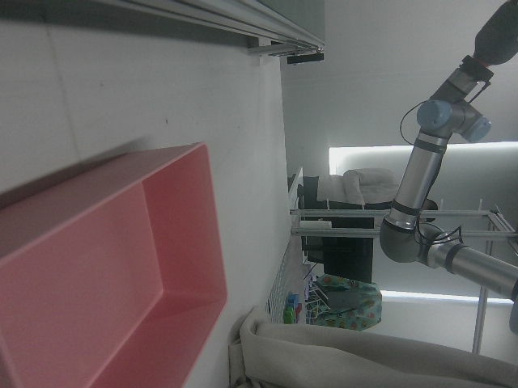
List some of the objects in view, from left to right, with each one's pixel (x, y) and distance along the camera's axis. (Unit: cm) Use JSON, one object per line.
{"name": "pink plastic bin", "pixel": [112, 274], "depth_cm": 45.0}
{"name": "beige cloth", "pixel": [269, 355], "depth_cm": 81.3}
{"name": "metal frame", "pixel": [498, 229], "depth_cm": 159.4}

